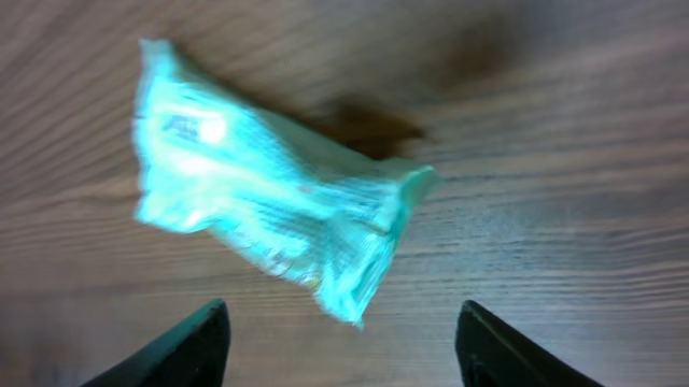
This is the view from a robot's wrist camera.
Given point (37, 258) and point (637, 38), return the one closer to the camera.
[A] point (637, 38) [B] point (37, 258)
A
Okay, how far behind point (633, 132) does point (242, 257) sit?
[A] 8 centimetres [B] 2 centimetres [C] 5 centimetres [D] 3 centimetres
A
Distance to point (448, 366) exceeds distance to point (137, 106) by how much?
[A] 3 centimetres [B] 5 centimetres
A
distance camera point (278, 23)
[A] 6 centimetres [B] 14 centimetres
B
